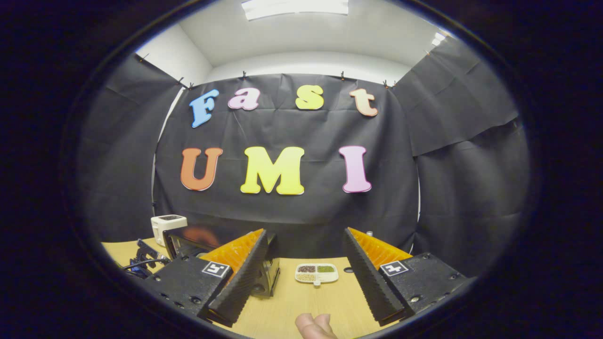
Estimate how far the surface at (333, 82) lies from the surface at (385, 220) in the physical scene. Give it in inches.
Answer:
The distance is about 44.3 inches.
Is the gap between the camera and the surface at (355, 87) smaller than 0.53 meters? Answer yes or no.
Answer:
no
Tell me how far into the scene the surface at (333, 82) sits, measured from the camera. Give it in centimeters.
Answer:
About 93.0 centimeters from the camera.
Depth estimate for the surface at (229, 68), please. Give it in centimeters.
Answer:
The camera is 128.4 centimeters from the surface at (229, 68).
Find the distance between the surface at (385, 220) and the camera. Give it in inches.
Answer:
I'd estimate 29.3 inches.
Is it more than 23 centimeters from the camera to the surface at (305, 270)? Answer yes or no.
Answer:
yes
